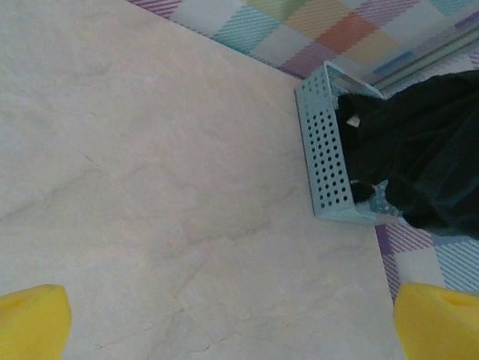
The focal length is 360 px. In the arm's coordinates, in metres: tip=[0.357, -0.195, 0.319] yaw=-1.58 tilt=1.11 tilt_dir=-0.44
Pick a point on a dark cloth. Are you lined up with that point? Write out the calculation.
Dark cloth: pixel (444, 140)
Going straight down, the gripper lands at: (0, 341)
Offset right in the image ≈ 0.288 m
Offset up in the image ≈ 0.175 m
Image right, in the arm's axes = (cos(yaw), sin(yaw)) = (cos(-1.58), sin(-1.58)) = (-0.009, -1.000)
Image up, in the arm's axes = (-sin(yaw), cos(yaw)) = (1.000, -0.009)
Move = offset right × image right + offset up × image up = 0.288 × (-0.009, -1.000) + 0.175 × (1.000, -0.009) = (0.172, -0.290) m
Goal = tip + move = (0.357, -0.195) + (0.172, -0.290) = (0.529, -0.485) m
Length of the move = √(0.172² + (-0.290)²) = 0.337 m
Lined up (within 0.02 m)? 0.337 ≥ 0.02, so no
